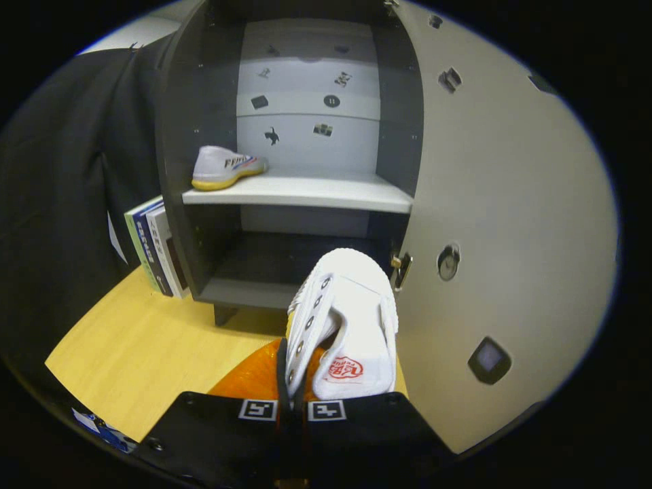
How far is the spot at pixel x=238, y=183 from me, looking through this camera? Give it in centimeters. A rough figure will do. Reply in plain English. Depth: 33 cm.
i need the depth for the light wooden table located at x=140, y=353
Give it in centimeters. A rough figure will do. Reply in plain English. The light wooden table located at x=140, y=353 sits about 28 cm away.
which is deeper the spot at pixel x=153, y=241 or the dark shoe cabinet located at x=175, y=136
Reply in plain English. My answer is the spot at pixel x=153, y=241.
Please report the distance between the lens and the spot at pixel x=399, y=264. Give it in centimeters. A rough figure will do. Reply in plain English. Maybe 31 cm.
